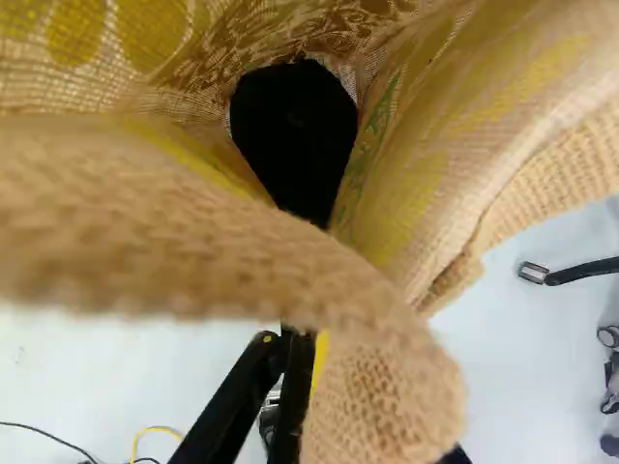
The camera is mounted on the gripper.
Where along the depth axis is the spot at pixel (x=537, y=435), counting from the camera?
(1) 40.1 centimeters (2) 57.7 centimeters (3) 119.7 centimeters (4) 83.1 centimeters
(4)
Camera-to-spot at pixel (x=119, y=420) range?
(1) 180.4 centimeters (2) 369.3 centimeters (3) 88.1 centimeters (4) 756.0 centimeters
(3)
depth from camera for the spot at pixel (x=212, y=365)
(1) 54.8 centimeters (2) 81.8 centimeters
(2)
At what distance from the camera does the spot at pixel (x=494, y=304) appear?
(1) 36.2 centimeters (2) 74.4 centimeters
(2)
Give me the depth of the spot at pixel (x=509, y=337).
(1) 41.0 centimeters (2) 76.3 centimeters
(2)
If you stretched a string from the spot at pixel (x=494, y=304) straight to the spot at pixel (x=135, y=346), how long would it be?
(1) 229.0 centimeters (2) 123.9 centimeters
(2)
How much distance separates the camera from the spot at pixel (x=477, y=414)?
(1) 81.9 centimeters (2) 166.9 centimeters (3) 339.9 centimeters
(1)
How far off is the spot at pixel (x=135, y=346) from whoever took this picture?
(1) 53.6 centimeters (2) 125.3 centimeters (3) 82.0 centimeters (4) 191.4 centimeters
(3)
